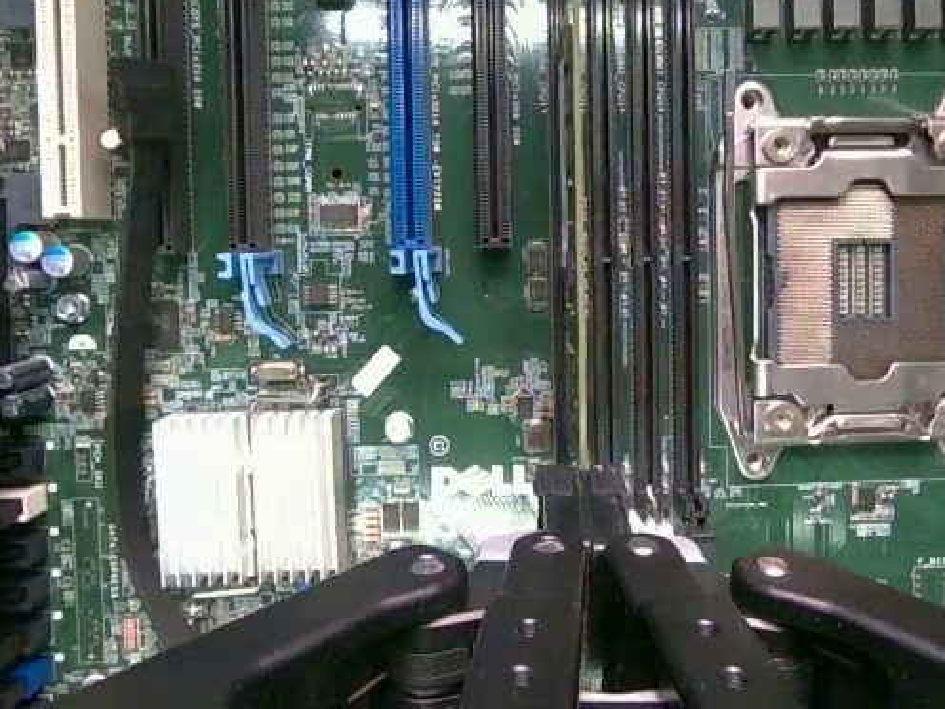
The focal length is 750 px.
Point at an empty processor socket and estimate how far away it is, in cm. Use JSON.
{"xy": [867, 281], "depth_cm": 19.6}
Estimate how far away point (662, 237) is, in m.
0.194
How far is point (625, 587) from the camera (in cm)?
9.9
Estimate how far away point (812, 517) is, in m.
0.198
